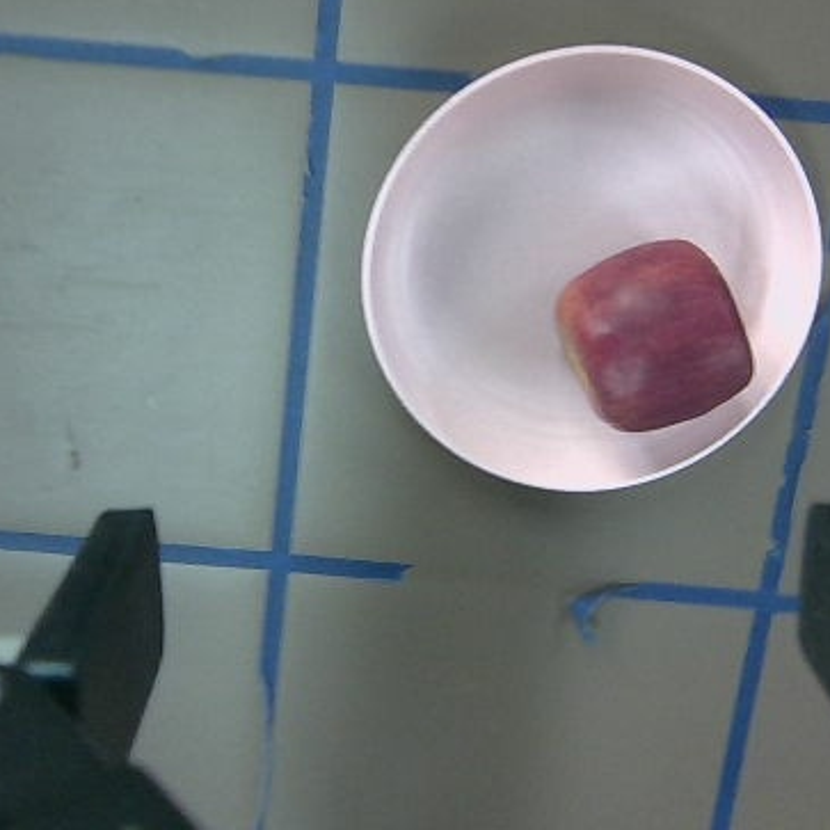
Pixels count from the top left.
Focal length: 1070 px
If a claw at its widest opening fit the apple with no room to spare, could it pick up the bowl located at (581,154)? no
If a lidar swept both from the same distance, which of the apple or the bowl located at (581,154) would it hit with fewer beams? the apple
